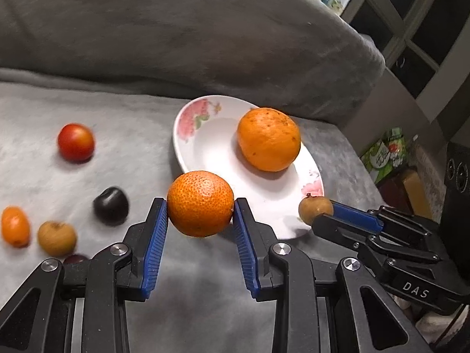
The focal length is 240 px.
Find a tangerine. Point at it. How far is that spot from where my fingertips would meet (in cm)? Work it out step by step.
Where the fingertips would meet: at (200, 205), depth ≈ 13.1 cm
Tangerine: at (200, 203), depth ≈ 10.9 cm
Forward = object depth − fingertip depth = 10.9 − 13.1 = -2.2 cm
Right of the fingertips ≈ 0.0 cm
Down from the fingertips ≈ -0.7 cm
Distance = √(forward² + right² + down²) = √((-2.2)² + 0.0² + (-0.7)²) = 2.3 cm
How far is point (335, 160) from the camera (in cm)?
35.5
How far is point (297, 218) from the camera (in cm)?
20.6
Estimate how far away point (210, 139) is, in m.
0.25
